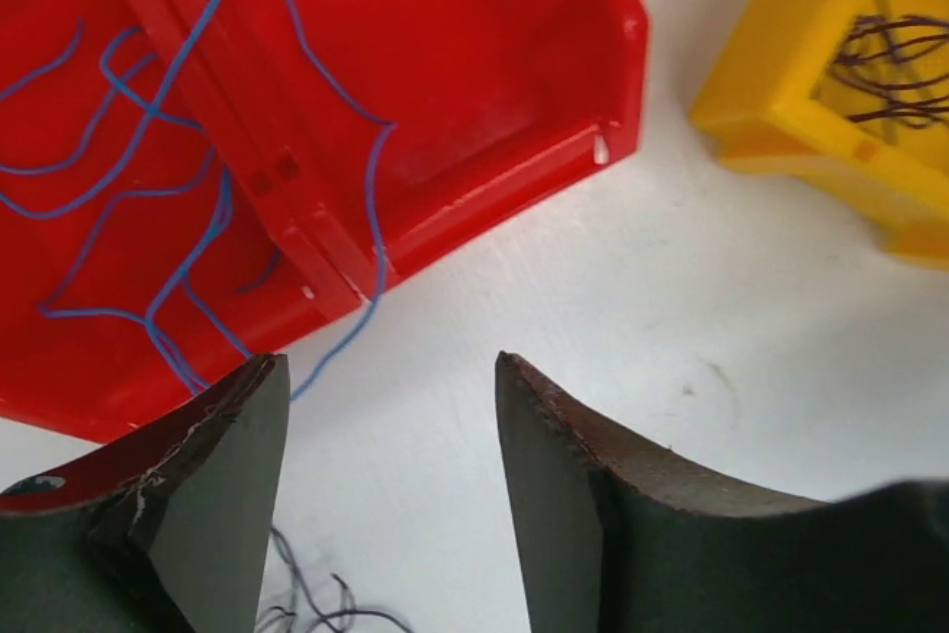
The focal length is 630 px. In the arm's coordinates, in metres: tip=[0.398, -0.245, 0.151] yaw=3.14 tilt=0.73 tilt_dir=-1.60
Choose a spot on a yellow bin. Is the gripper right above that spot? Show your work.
Yellow bin: pixel (911, 167)
Where the gripper would land: (387, 290)
Error right in the image ≈ 0.164 m
Error up in the image ≈ 0.050 m
Image right, in the arm's axes = (cos(yaw), sin(yaw)) = (cos(3.14), sin(3.14)) = (-1.000, 0.002)
Image up, in the arm's axes = (-sin(yaw), cos(yaw)) = (-0.002, -1.000)
Move = error right * image right + error up * image up = 0.164 * (-1.000, 0.002) + 0.050 * (-0.002, -1.000) = (-0.164, -0.050) m
New position = tip + move = (0.398, -0.245) + (-0.164, -0.050) = (0.234, -0.295) m
Length of the move = sqrt((-0.164)^2 + (-0.050)^2) = 0.171 m
Lined up (within 0.02 m)? 0.171 >= 0.02, so no
